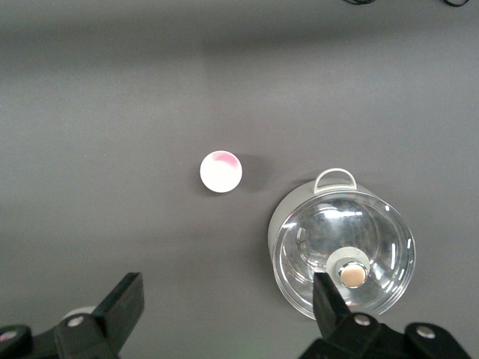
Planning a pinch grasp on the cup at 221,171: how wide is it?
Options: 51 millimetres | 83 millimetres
83 millimetres
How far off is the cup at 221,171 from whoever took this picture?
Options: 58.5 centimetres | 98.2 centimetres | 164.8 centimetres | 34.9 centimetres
58.5 centimetres
